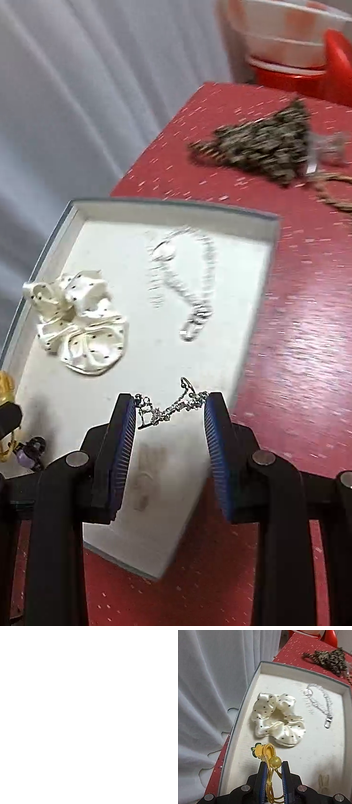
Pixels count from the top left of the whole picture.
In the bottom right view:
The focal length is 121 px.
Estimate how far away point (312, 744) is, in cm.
20.4
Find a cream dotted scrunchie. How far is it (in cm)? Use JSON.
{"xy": [277, 721], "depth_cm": 18.7}
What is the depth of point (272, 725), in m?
0.184
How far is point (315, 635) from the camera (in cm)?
78.9
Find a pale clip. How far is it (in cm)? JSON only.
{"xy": [324, 782], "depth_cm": 18.6}
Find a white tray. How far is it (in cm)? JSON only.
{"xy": [351, 718], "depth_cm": 20.6}
